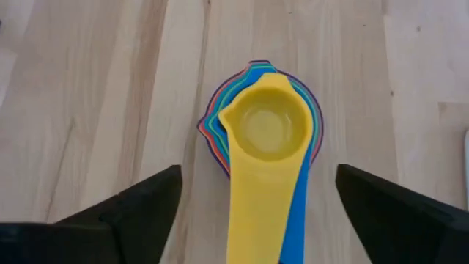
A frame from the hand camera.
> Which ways, and how much each, should the gripper shift so its fingertips land on the nested measuring cups at pixel x=264, y=132?
0.3 inches to the right / 0.1 inches up / 2.0 inches forward
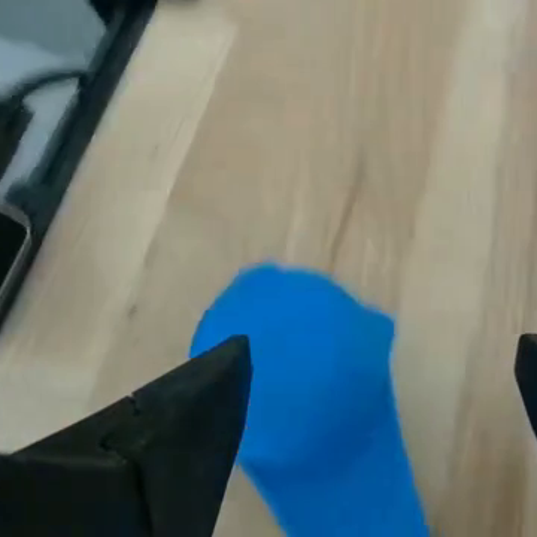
> Which ways, and how much each, should the gripper shift so its fingertips land on the blue cup at pixel x=303, y=396?
0.8 inches to the left / 0.9 inches down / 0.6 inches forward
